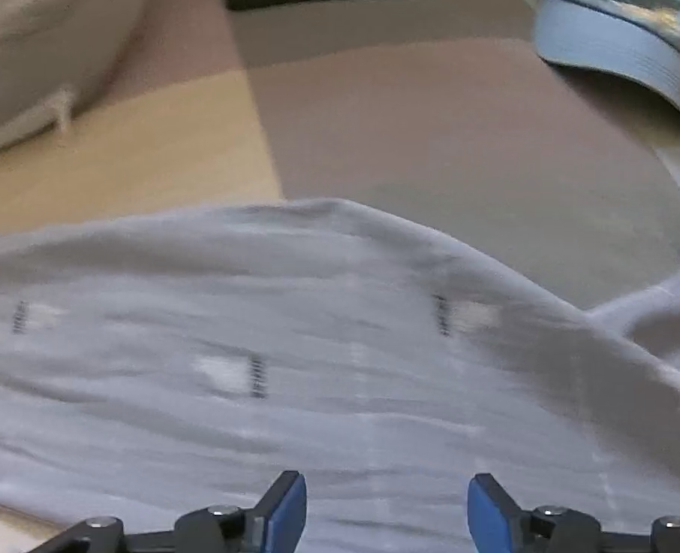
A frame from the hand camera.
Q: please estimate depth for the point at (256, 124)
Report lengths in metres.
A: 0.303 m
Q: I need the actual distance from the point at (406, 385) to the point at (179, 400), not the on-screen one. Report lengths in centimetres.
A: 9.1 cm
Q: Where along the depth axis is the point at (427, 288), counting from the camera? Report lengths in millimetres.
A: 243 mm
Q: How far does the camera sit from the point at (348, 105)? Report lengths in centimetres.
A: 31.4 cm
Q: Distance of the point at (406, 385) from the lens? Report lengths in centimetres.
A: 21.8 cm
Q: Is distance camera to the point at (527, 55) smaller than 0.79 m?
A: Yes
